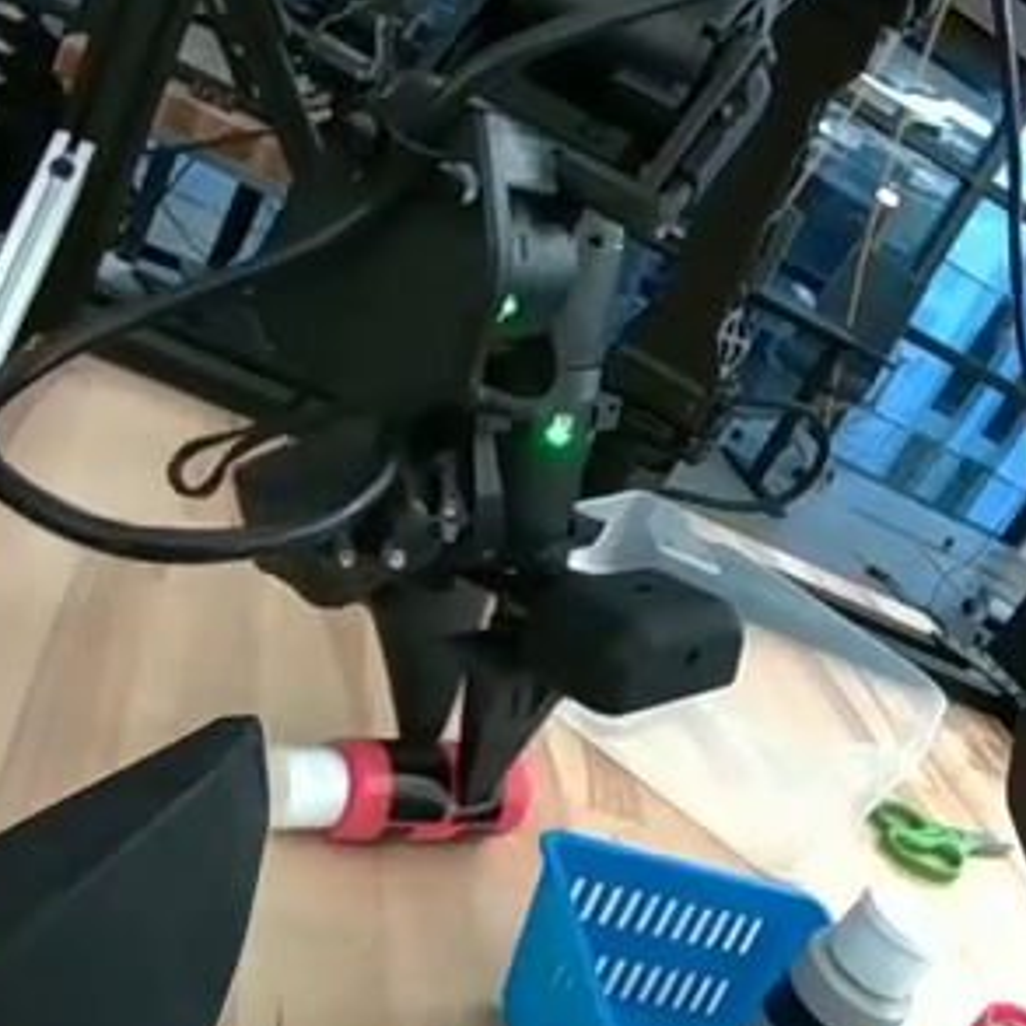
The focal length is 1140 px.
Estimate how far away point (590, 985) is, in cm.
29.6
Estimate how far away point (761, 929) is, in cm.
38.3
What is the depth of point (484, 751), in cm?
38.8
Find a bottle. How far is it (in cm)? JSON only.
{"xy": [835, 1006], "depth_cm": 31.2}
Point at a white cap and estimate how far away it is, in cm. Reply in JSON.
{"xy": [873, 943], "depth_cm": 30.6}
